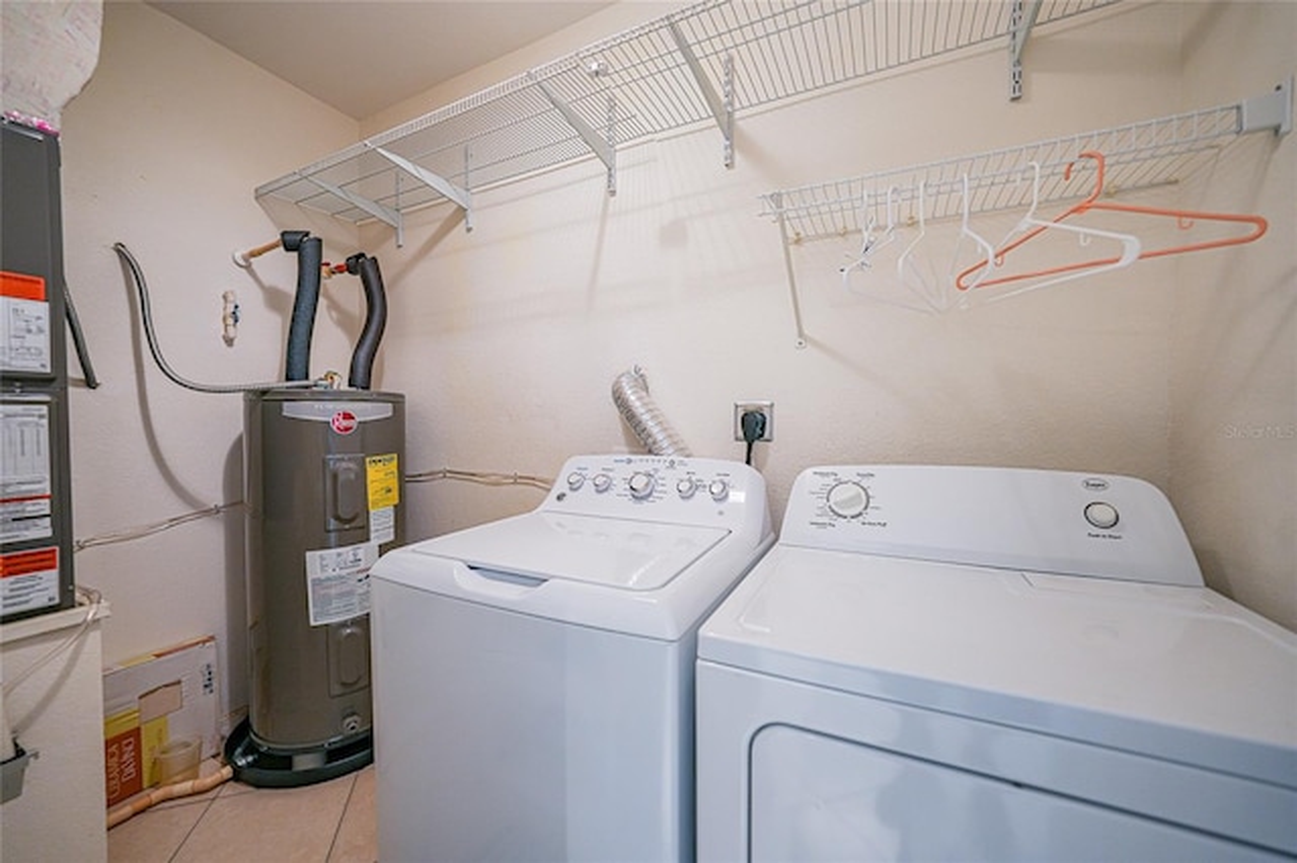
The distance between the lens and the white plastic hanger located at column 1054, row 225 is 69 centimeters.
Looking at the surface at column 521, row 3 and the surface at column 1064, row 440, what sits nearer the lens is the surface at column 1064, row 440.
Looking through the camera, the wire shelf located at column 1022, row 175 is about 92 centimeters away.
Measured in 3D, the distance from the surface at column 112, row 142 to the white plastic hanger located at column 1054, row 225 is 177 centimeters.
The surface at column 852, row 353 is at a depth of 109 centimeters.
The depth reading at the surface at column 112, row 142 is 123 centimeters.
